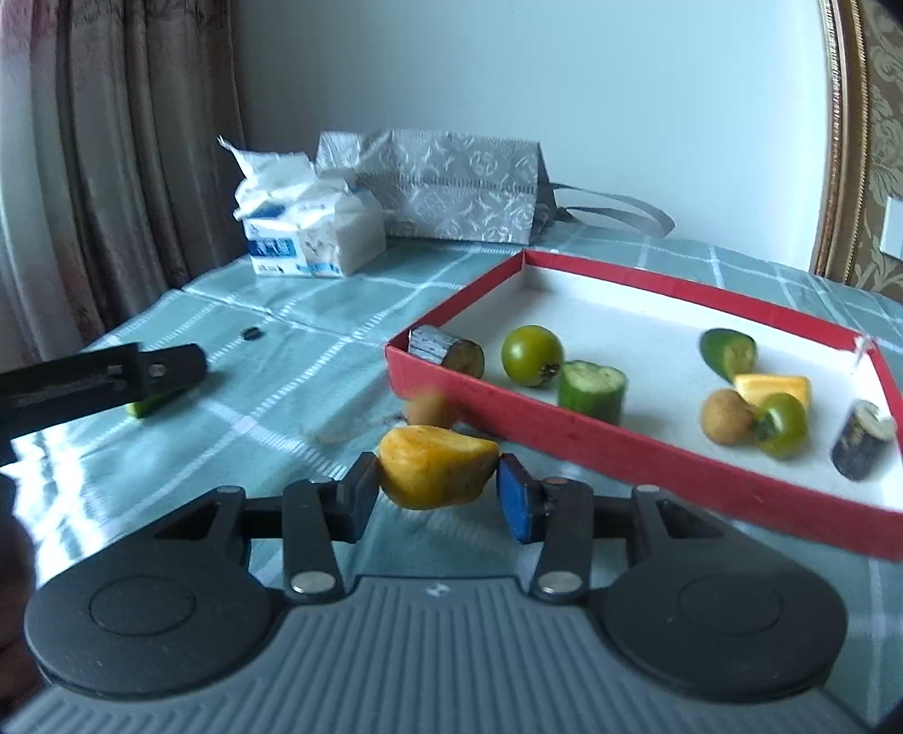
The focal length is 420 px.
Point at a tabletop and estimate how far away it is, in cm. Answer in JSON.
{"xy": [271, 362], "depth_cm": 28.5}
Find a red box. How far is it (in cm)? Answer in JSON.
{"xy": [564, 435], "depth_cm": 17.2}
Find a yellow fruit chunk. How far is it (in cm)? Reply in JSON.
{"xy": [434, 471], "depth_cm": 12.1}
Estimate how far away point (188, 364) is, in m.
0.26
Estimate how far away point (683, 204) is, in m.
0.57
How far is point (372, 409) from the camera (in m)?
0.23
